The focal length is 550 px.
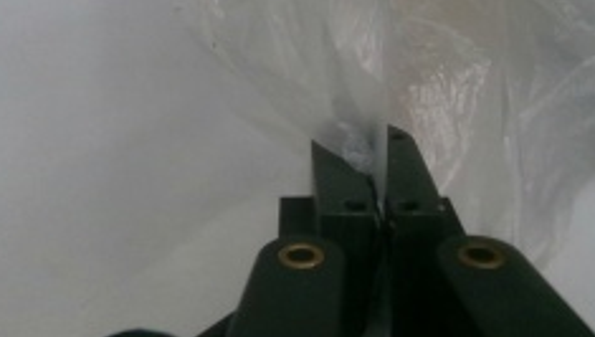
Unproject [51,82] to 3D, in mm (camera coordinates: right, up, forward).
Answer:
(-85, 30, 188)

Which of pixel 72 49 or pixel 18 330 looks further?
pixel 72 49

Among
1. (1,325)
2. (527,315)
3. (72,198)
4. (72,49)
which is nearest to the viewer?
(527,315)

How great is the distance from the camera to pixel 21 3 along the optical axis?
200mm

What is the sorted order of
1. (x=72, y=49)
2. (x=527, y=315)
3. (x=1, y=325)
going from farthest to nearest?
1. (x=72, y=49)
2. (x=1, y=325)
3. (x=527, y=315)

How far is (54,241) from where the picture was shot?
0.164 metres

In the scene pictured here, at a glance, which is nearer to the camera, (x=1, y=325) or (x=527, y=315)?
(x=527, y=315)

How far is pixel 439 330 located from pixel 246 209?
0.394 feet

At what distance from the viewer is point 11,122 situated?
177 millimetres

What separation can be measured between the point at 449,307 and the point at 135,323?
0.116 metres

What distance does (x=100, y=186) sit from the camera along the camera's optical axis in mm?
176

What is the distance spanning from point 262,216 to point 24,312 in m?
0.076

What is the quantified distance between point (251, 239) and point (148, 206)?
0.115 feet

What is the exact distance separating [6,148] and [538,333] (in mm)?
165

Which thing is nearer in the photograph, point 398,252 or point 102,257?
point 398,252

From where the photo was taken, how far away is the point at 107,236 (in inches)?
6.68

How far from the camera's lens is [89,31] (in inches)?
7.99

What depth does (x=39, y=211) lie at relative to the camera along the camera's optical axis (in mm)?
167

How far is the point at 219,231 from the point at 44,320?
0.184 feet

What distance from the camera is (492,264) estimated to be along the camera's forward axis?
0.233ft

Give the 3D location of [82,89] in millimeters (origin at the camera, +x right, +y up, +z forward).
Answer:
(-75, 28, 191)

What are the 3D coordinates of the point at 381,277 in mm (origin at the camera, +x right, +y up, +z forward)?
(13, -17, 87)

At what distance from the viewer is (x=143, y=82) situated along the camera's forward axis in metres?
0.200
